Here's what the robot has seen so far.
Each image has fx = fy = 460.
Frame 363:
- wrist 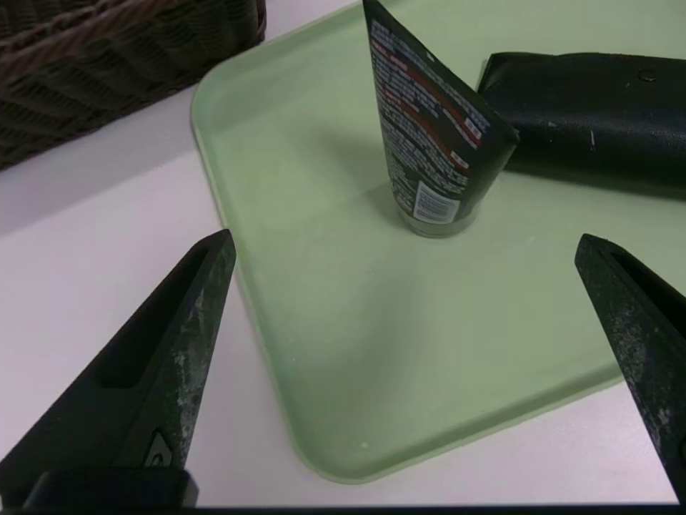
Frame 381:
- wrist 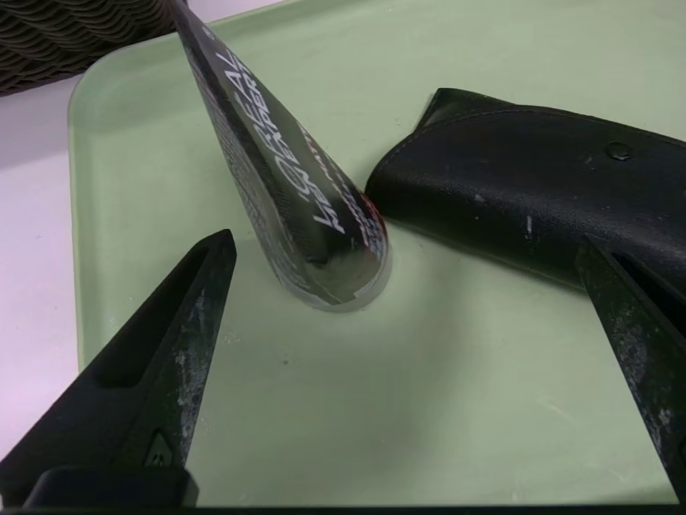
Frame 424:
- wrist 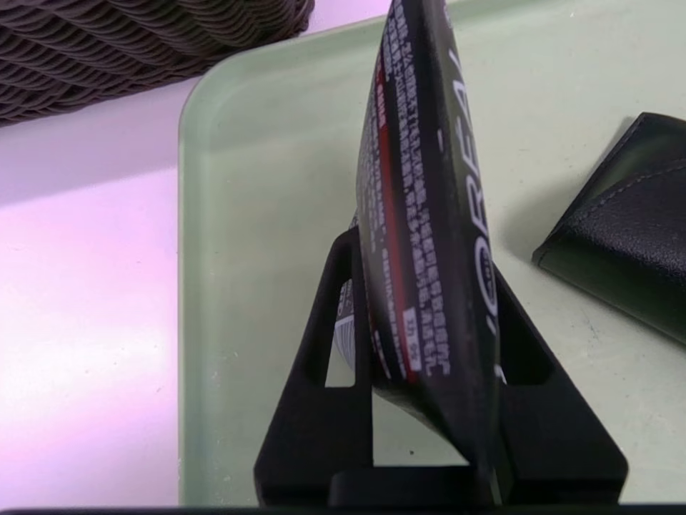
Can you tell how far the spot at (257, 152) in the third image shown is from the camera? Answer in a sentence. The camera sees the spot at (257, 152) in the third image shown at a depth of 21.8 cm.
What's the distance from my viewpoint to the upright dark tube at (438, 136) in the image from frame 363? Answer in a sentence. The estimated depth of the upright dark tube at (438, 136) in the image from frame 363 from the camera is 17.0 cm.
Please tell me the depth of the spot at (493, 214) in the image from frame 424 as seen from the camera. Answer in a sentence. The distance between the camera and the spot at (493, 214) in the image from frame 424 comes out to 18.1 cm.
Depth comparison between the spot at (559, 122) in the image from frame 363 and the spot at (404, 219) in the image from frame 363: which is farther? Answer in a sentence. Comparing how far the spot at (559, 122) in the image from frame 363 and the spot at (404, 219) in the image from frame 363 are from the camera, the farther is the spot at (404, 219) in the image from frame 363.
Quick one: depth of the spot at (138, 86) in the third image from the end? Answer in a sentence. The distance between the lens and the spot at (138, 86) in the third image from the end is 30.2 cm.
